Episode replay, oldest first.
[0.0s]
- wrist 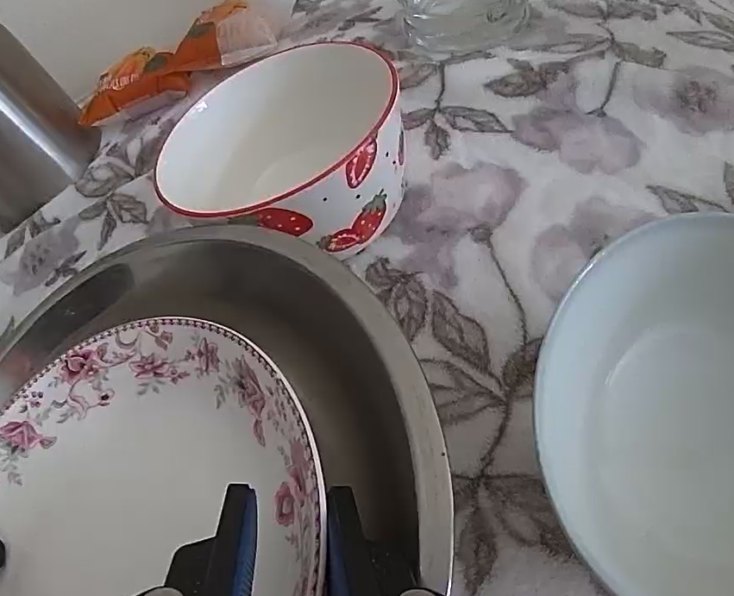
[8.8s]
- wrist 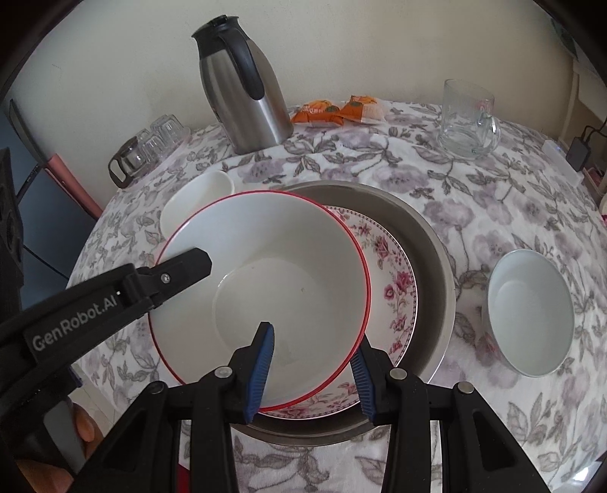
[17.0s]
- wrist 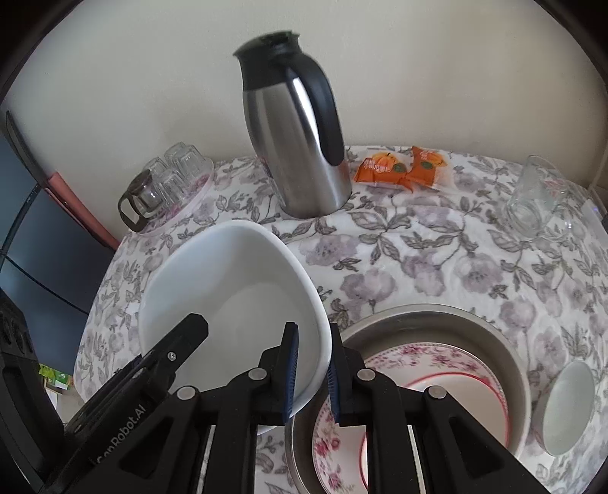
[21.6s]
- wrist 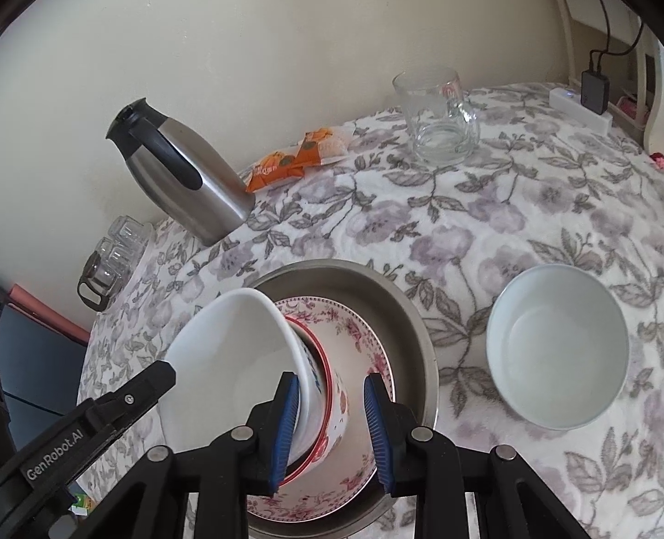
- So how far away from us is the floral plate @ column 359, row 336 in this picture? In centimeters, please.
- About 20.2 cm
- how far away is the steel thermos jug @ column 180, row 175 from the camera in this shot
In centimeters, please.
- About 30.6 cm
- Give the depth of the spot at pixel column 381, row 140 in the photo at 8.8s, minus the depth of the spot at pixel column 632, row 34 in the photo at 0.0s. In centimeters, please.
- 4.5 cm
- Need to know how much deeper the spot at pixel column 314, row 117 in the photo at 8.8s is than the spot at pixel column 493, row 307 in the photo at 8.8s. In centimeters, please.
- About 20.3 cm
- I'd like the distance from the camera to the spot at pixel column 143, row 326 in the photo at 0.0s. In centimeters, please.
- About 17.7 cm
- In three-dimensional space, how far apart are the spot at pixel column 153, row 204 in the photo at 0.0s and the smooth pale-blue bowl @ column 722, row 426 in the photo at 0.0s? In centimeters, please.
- About 32.0 cm
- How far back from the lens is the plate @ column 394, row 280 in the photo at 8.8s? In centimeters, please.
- About 17.3 cm
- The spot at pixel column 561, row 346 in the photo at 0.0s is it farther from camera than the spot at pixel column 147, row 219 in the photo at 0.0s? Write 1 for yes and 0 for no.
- 0
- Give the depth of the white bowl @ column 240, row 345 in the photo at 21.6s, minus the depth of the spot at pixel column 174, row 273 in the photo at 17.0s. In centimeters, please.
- 5.1 cm
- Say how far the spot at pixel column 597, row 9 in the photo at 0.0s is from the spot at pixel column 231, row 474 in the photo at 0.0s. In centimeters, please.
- About 34.5 cm
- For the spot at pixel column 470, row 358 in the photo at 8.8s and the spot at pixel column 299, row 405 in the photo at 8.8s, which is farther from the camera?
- The spot at pixel column 470, row 358 in the photo at 8.8s
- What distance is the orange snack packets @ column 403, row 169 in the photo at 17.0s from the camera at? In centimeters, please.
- About 32.8 cm
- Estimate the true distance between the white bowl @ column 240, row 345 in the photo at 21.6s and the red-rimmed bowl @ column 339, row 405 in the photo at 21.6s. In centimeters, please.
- About 8.1 cm
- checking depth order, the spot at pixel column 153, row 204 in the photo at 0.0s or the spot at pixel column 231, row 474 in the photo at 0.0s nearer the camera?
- The spot at pixel column 231, row 474 in the photo at 0.0s
